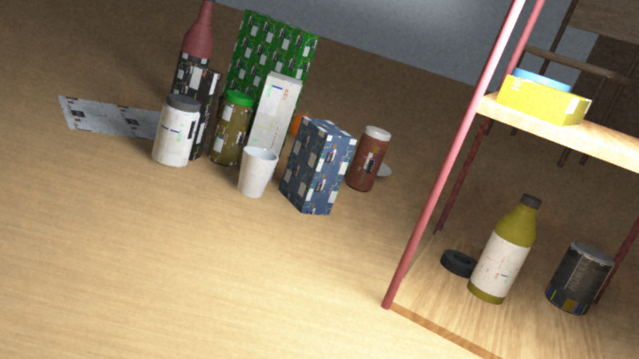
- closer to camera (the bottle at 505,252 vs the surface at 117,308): the surface at 117,308
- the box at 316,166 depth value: 99.9 cm
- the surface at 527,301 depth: 95.9 cm
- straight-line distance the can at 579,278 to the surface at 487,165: 113.8 cm
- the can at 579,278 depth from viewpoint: 95.2 cm
